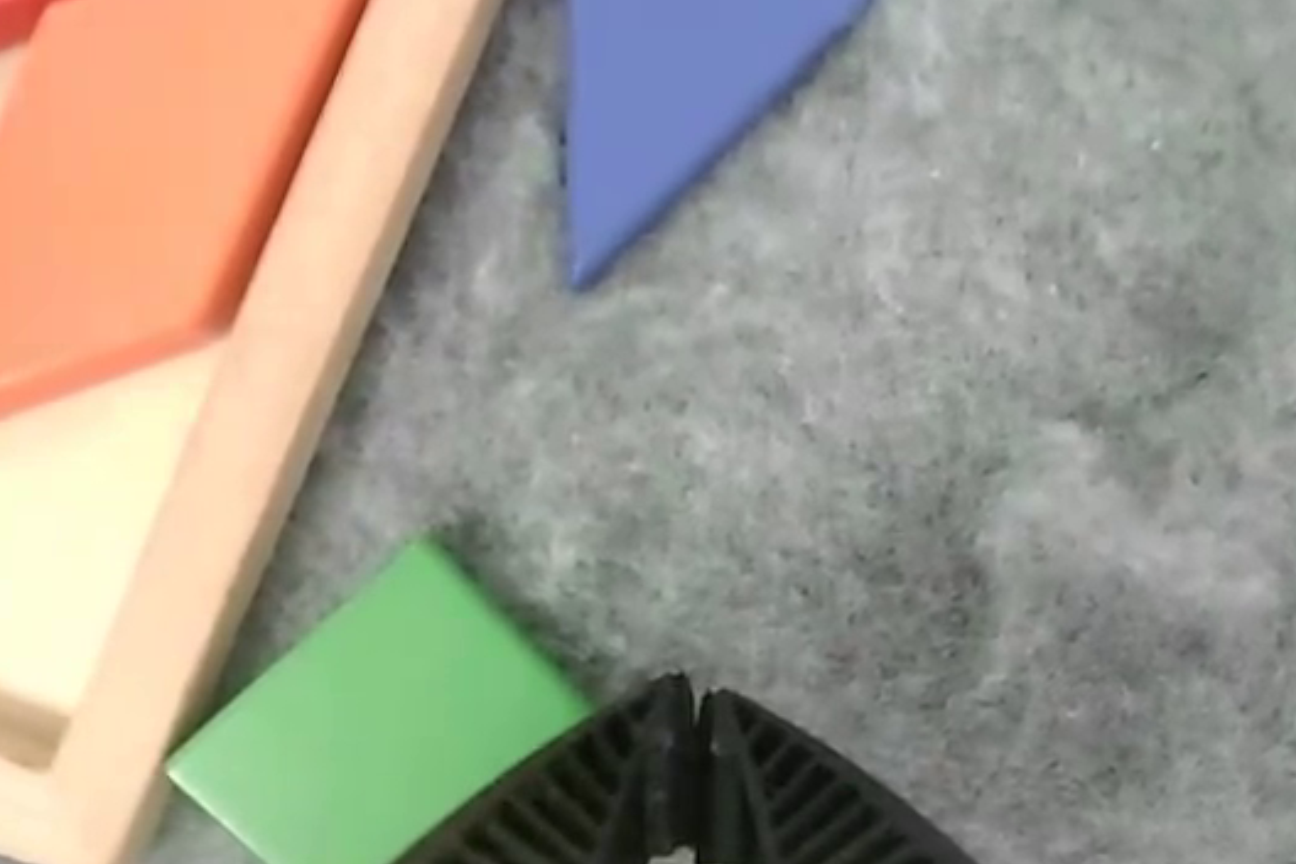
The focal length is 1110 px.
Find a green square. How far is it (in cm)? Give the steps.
Position in the image: (376, 715)
Endpoints: (250, 847), (510, 619)
Span in pixels = √((510 - 250)² + (847 - 619)²) = 346 px
Real span ≈ 3.5 cm
Distance from the camera = focal length · real span / span in pixels = 1110 · 3.5 / 346 = 11.2 cm
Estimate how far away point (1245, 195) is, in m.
0.136
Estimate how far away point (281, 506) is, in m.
0.123
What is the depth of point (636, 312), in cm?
12.8
